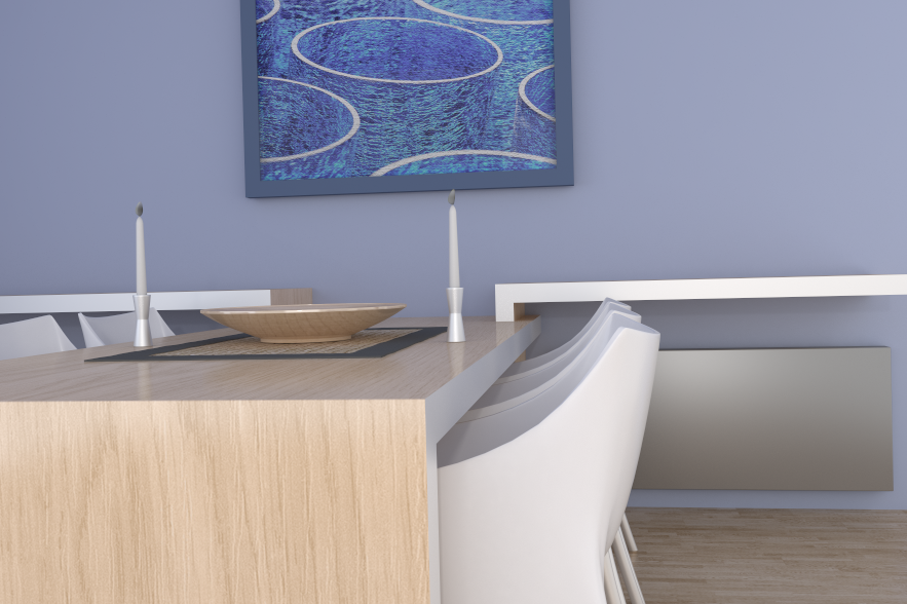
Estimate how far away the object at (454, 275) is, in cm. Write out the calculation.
Edges: (452, 189), (456, 341)
Actual size ≈ 34.7 cm
Apparent size = √((456 − 452)² + (341 − 189)²) = 152 px
Focal length ≈ 910 px
Depth = focal length × actual size ÷ apparent size = 910 × 34.7 ÷ 152 = 207.7 cm
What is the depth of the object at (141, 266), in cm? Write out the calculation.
Edges: (141, 203), (141, 346)
Actual size ≈ 34.3 cm
Apparent size = 346 − 203 = 143 px
Depth = focal length × actual size ÷ apparent size = 910 × 34.3 ÷ 143 = 218.3 cm
